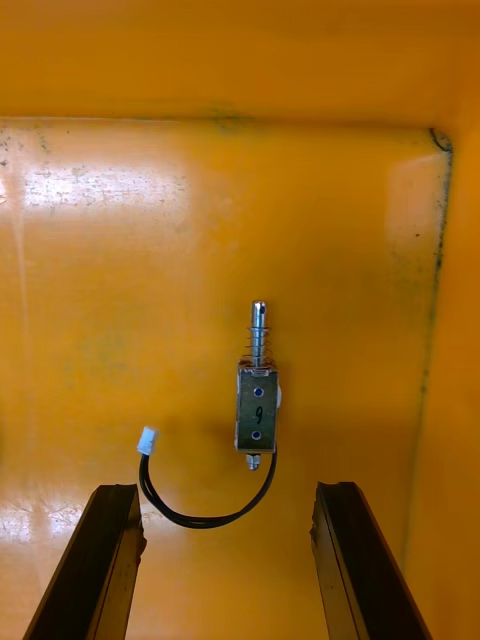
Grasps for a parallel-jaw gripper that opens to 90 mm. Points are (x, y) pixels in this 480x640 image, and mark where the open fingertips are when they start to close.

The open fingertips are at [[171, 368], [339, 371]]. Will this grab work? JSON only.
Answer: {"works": true}

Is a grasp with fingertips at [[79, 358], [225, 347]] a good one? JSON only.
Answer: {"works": false, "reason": "misses"}

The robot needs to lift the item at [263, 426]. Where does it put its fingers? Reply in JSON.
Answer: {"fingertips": [[205, 367], [307, 371]]}

